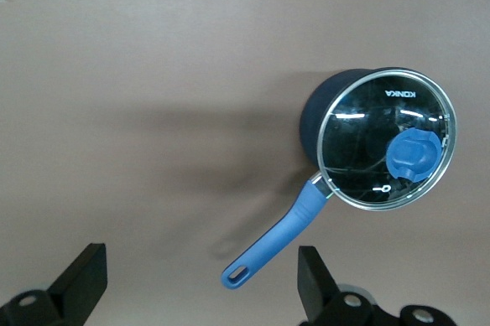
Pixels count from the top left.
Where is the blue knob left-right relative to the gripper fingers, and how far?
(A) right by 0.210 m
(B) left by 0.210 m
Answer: A
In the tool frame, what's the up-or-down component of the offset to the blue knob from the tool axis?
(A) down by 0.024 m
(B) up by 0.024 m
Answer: B
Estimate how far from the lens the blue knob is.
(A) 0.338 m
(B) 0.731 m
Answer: A
